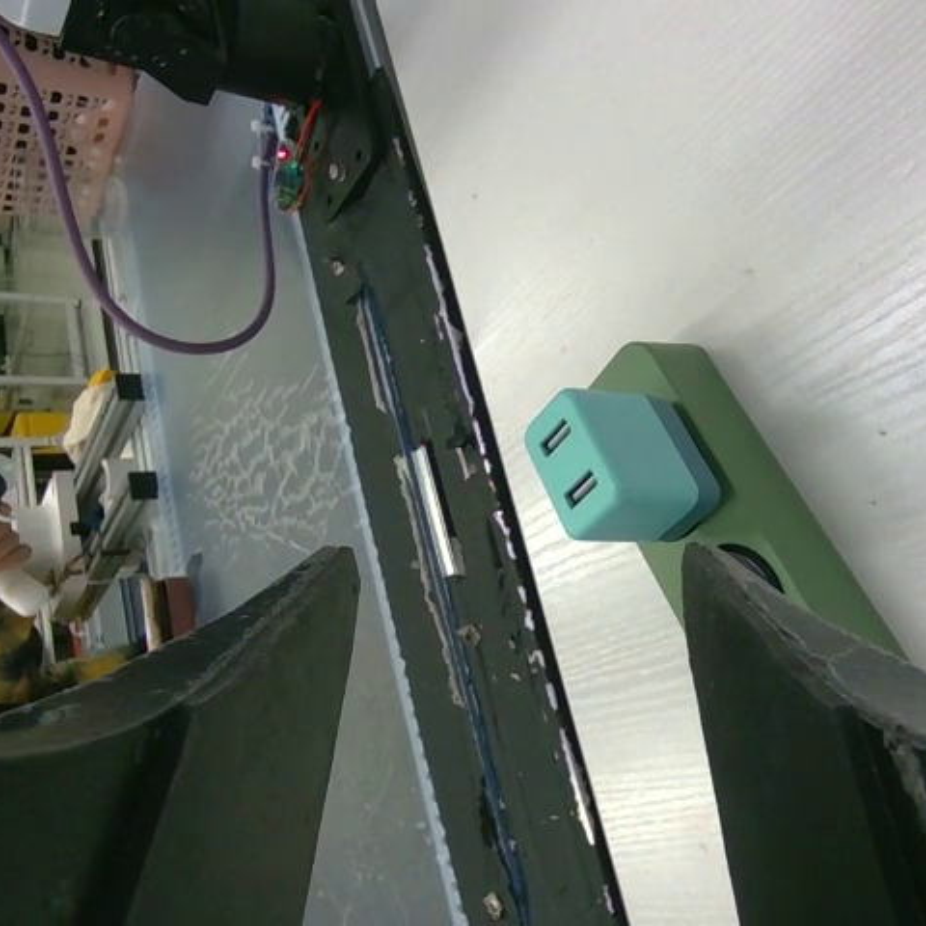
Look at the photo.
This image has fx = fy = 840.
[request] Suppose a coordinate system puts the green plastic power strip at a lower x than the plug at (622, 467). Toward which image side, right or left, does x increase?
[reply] Left
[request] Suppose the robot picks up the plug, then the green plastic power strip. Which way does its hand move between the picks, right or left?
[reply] Right
